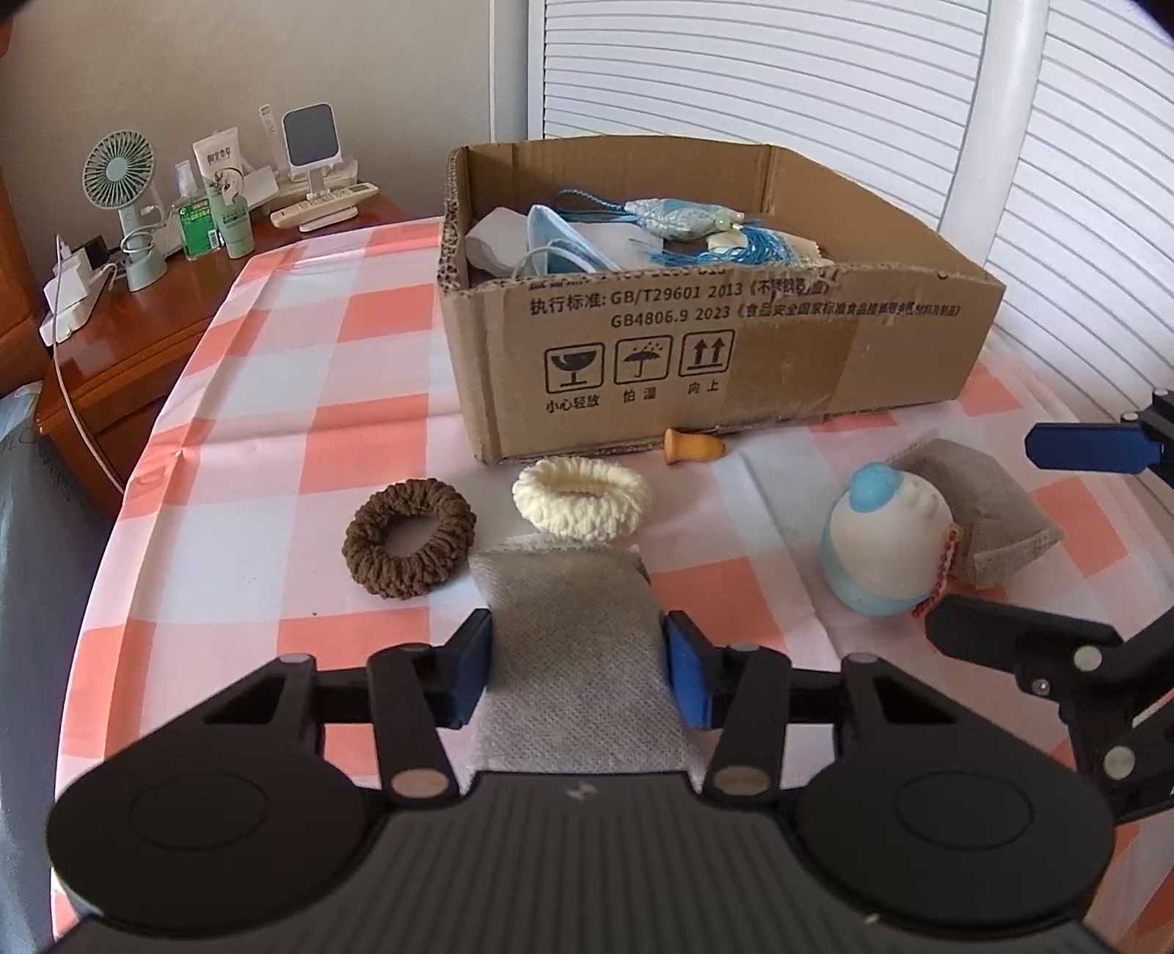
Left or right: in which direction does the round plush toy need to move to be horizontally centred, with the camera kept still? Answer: left
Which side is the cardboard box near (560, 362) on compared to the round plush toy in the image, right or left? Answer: left
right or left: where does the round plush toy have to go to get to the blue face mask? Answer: left
